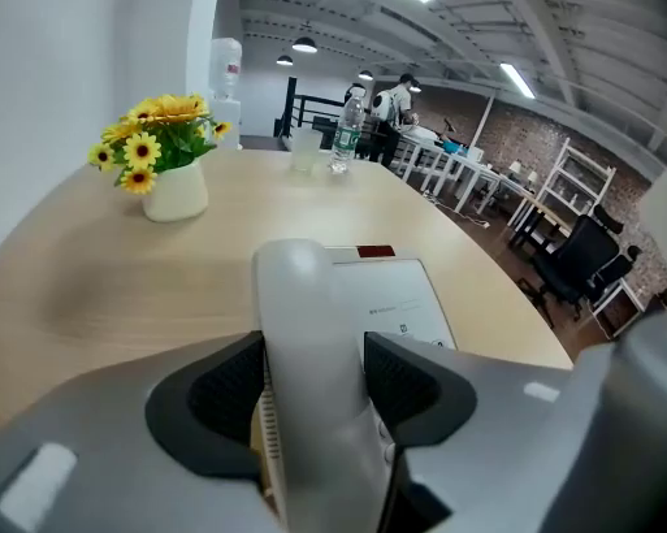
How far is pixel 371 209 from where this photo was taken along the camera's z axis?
39.4 cm

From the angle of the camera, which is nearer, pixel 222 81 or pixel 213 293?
pixel 213 293

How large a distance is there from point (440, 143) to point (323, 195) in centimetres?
377.7

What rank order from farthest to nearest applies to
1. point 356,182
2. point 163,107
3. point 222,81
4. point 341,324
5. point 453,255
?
point 222,81
point 356,182
point 453,255
point 163,107
point 341,324

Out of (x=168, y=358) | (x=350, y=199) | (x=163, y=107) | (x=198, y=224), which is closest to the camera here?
(x=168, y=358)

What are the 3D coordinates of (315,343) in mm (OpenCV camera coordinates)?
(-8, 38, 94)

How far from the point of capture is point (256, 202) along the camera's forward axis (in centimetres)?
31.4

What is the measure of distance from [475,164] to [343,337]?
3706mm

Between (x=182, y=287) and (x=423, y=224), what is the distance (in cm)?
44.2

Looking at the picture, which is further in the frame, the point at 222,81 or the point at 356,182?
the point at 222,81

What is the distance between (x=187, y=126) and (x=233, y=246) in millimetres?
178

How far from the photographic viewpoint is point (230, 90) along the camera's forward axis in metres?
0.987

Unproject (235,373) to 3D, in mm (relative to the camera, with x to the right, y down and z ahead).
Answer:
(-38, 44, 69)

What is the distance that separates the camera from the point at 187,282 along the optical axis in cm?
17.9

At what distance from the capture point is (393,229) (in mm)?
360

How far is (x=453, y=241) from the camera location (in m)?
0.394

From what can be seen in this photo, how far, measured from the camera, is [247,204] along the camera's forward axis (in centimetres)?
30.2

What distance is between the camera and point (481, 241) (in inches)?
101.38

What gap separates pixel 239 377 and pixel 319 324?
0.045m

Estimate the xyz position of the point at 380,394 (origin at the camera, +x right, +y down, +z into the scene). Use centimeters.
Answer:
(2.3, 6.0, 8.5)

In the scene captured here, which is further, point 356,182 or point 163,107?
point 356,182

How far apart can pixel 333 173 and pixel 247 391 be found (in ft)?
1.730

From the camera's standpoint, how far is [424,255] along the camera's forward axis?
32.7 cm
